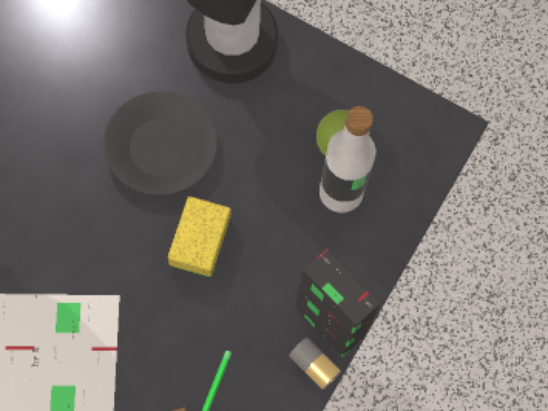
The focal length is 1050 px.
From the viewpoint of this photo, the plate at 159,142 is 144 centimeters away.
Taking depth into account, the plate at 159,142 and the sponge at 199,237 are 16 centimeters apart.
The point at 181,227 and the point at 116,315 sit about 14 centimeters from each other.
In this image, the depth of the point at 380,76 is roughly 149 centimeters.
